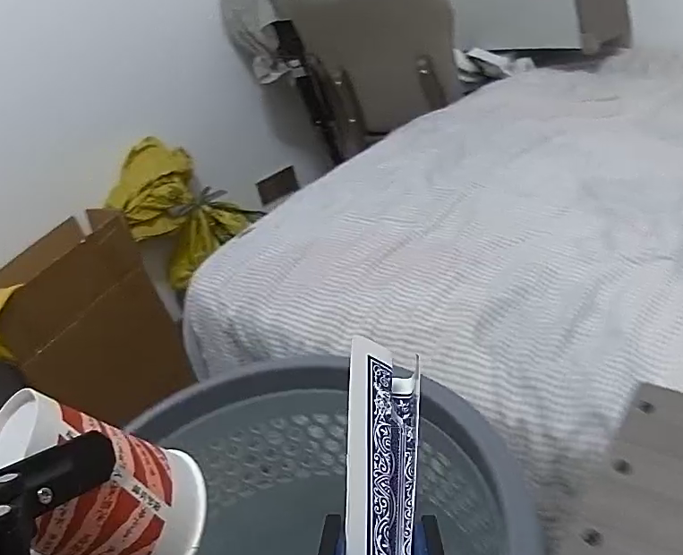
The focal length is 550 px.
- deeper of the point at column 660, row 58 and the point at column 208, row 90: the point at column 208, row 90
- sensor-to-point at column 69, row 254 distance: 1.13 m
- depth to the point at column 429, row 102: 1.41 m
